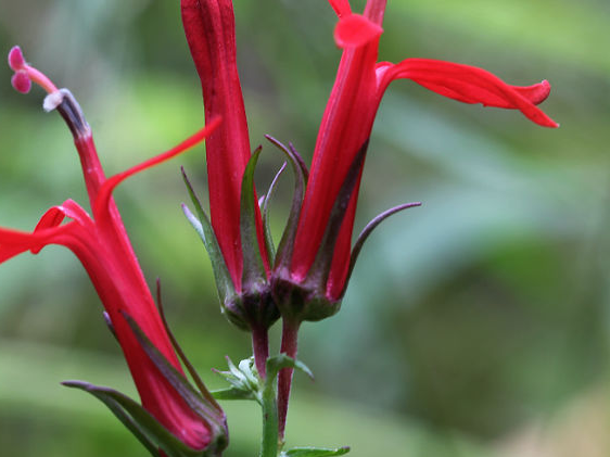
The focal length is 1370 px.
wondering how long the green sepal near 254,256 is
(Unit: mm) 16 mm
